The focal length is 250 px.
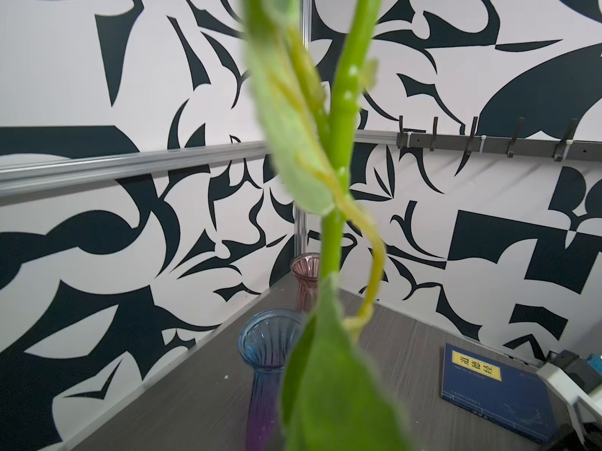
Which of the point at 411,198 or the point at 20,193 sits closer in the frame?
the point at 20,193

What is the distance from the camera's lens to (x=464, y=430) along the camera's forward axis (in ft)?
0.25

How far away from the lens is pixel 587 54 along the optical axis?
0.41 meters

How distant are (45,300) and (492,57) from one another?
900 mm

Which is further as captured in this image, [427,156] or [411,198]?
[411,198]

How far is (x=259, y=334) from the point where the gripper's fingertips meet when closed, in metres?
0.31

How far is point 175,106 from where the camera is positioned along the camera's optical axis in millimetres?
492

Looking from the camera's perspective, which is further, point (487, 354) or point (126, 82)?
point (487, 354)

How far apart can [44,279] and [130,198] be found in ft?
0.52

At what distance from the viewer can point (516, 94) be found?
48.2cm

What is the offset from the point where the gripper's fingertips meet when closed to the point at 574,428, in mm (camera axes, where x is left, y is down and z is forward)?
(-324, 183, 194)

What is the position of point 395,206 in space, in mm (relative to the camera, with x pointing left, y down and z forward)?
(-271, -51, 697)

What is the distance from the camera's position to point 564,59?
16.88 inches

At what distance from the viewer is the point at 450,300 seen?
26.79 inches

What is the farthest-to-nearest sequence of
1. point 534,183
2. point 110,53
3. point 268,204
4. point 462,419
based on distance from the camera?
point 268,204
point 534,183
point 110,53
point 462,419

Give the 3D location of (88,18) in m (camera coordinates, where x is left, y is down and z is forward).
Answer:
(0.299, -0.273, 0.367)

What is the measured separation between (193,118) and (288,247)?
0.50m

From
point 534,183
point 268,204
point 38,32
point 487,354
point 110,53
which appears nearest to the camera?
point 38,32

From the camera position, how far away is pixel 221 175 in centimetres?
61.6

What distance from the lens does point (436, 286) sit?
2.271 feet

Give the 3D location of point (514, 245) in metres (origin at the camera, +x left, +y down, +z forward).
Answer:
(-0.499, 0.044, 0.557)

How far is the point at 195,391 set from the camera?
52.3 centimetres

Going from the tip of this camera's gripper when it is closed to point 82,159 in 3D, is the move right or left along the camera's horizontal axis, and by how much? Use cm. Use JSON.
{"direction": "left", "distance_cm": 32.9}

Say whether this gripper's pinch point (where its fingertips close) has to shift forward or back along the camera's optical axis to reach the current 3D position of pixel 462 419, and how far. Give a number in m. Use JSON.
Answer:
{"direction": "back", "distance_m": 0.019}

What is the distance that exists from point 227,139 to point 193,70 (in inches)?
5.79

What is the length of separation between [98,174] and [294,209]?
0.56 metres

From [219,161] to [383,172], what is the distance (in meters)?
0.43
